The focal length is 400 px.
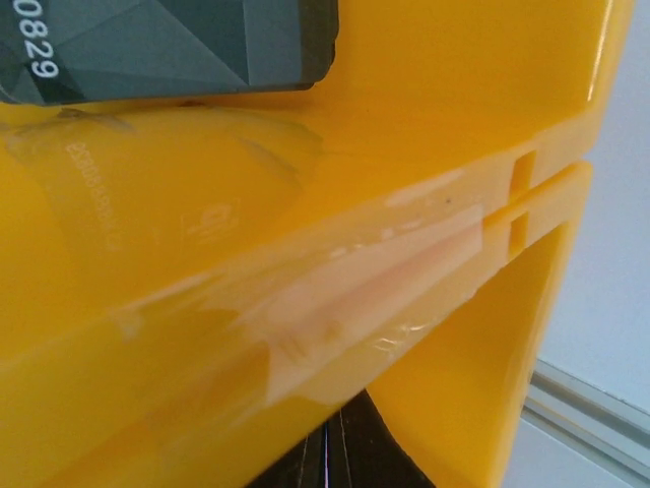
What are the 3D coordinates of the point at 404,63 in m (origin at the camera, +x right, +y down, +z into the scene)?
(0.017, -0.036, 0.080)

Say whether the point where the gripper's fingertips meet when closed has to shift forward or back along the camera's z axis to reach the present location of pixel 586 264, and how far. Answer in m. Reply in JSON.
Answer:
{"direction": "forward", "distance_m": 0.092}

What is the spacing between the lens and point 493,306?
0.094 metres

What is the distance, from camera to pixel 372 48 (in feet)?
0.274

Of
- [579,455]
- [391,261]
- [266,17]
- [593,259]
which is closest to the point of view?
[391,261]

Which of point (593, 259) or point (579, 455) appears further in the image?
point (579, 455)

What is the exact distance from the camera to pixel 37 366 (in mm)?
30

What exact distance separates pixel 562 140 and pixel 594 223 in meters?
0.136

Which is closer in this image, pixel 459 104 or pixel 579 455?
pixel 459 104

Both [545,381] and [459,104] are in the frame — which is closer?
[459,104]

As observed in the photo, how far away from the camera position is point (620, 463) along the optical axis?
0.708 feet

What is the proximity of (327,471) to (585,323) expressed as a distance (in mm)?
203

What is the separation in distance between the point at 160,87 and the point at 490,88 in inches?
2.22

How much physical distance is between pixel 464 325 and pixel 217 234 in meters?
0.081

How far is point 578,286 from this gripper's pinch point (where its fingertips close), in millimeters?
163

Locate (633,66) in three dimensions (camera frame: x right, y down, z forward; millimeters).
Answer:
(104, -58, 133)

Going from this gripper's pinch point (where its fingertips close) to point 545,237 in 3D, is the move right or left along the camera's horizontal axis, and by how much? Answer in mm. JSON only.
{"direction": "right", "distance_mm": 44}

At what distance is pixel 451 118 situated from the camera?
7.1 cm

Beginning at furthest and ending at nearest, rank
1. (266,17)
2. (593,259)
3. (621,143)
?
(593,259) → (621,143) → (266,17)

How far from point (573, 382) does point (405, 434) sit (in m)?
0.157

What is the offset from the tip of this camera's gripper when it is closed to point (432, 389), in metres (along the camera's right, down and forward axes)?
(0.033, 0.011, 0.025)

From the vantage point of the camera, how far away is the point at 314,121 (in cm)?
7.4

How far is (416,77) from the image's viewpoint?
0.079 metres

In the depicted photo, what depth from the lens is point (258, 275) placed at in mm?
37

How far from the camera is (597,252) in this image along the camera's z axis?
17.9cm

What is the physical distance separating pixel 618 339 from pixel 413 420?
0.444 feet

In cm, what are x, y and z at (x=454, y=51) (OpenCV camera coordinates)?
(2.5, -3.5, 7.4)
